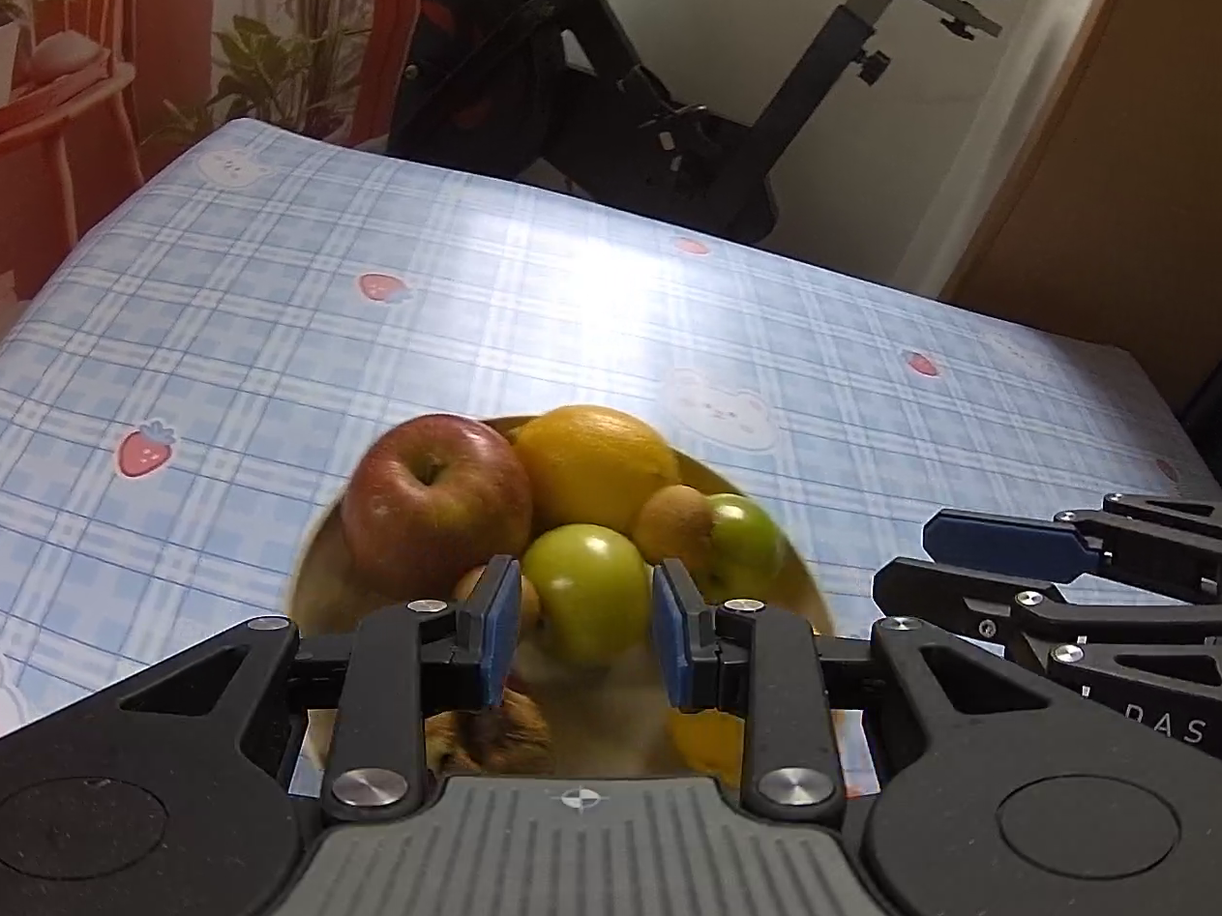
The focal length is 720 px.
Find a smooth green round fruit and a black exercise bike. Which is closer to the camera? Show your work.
Smooth green round fruit: pixel (586, 584), depth ≈ 21.0 cm
Black exercise bike: pixel (594, 15), depth ≈ 94.5 cm
Depths: 21.0 < 94.5
Closer to the camera: smooth green round fruit
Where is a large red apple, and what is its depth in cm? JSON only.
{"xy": [434, 503], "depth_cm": 20.4}
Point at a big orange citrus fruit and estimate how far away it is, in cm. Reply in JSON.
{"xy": [591, 463], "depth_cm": 24.1}
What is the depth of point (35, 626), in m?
0.181
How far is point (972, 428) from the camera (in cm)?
40.6
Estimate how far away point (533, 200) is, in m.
0.466
